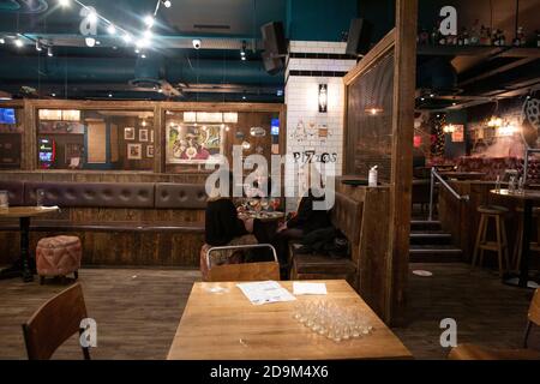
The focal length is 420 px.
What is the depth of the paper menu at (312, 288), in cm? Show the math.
Opposite edges: (292, 288), (326, 288)
True span ≈ 18.9 cm
Span in pixels = 326 - 292 = 34 px
Distance from the camera = focal length × true span / span in pixels = 420 × 18.9 / 34 = 233.5 cm
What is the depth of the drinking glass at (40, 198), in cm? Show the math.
Opposite edges: (40, 189), (40, 206)
True span ≈ 23.8 cm
Span in pixels = 206 - 189 = 17 px
Distance from the camera = focal length × true span / span in pixels = 420 × 23.8 / 17 = 588.0 cm
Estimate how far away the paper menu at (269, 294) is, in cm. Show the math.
Opposite edges: (236, 284), (295, 298)
True span ≈ 32.3 cm
Span in pixels = √((295 - 236)² + (298 - 284)²) = 61 px
Distance from the camera = focal length × true span / span in pixels = 420 × 32.3 / 61 = 222.4 cm
